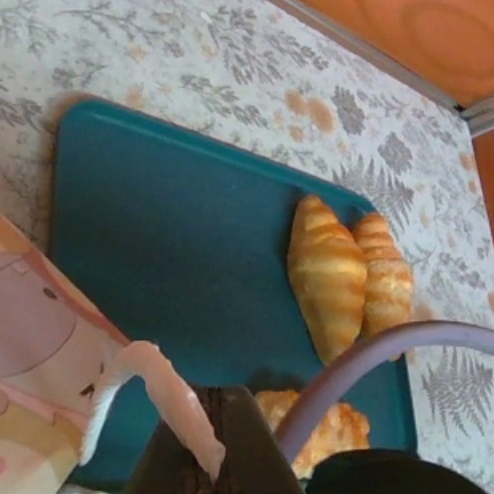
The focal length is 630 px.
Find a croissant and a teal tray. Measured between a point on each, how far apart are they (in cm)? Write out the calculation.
Croissant: pixel (326, 262), depth ≈ 52.3 cm
Teal tray: pixel (170, 219), depth ≈ 48.4 cm
Gap across the image ≈ 13.5 cm
Depth gap = 52.3 − 48.4 = 3.9 cm
Distance = √(gap across the image² + depth gap²) = √(13.5² + 3.9²) = 14.1 cm
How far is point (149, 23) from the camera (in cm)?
54.9
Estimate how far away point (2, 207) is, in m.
0.401
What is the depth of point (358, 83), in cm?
75.4
